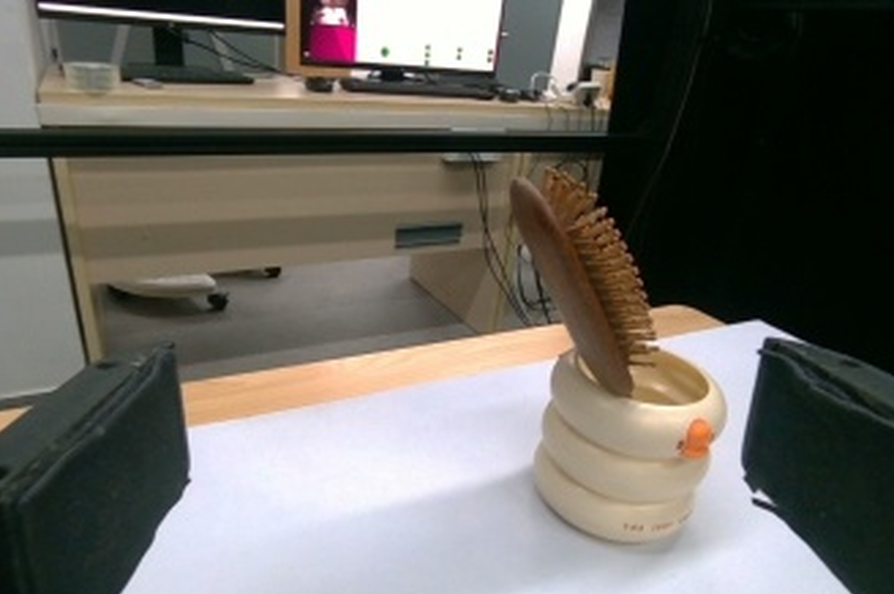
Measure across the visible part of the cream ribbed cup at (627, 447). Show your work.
Real span: about 11.0 cm
Edges: (610, 537), (644, 368)
Apparent span = sqrt((644 - 610)^2 + (537 - 368)^2) = 172 px
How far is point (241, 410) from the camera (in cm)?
48.8
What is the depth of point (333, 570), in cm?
32.9
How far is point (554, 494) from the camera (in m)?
0.373
